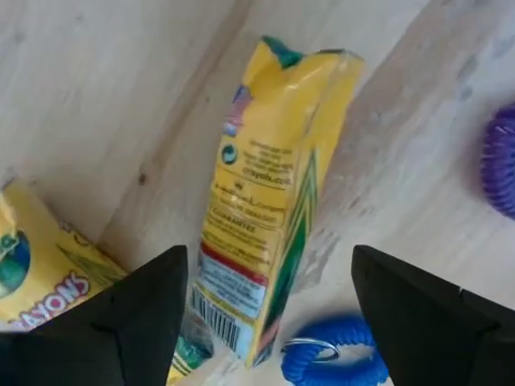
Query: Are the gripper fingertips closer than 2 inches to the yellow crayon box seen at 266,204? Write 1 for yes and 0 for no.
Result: 1
